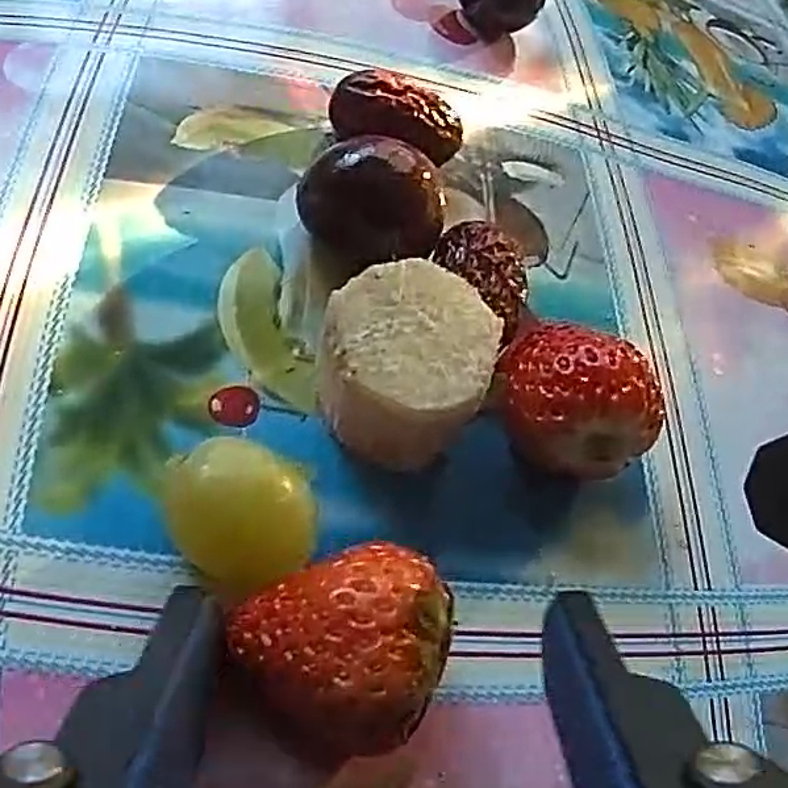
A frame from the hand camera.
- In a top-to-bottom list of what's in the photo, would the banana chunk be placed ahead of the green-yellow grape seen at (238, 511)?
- yes
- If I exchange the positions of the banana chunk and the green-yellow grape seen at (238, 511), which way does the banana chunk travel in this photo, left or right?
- left
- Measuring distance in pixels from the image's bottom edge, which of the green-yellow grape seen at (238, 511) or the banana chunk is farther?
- the banana chunk
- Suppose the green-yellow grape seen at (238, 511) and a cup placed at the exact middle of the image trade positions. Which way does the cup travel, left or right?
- left
